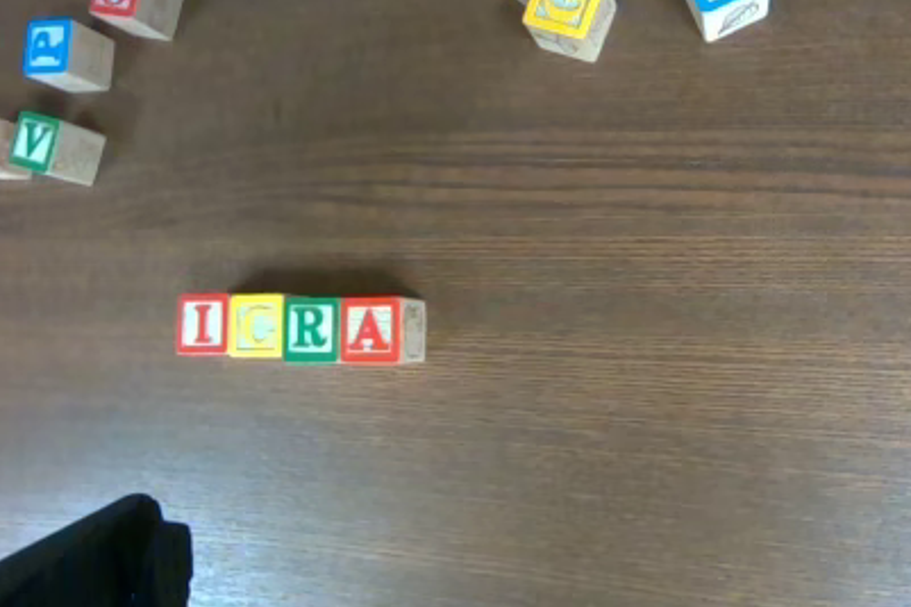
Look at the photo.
<question>To grab the green cube at (x=312, y=330), do I steer left or right?</question>
<answer>left</answer>
<question>How far does the TCP still need to travel forward to reach the level of the green cube at (x=312, y=330)? Answer in inches. Digits only.</question>
<answer>9.1</answer>
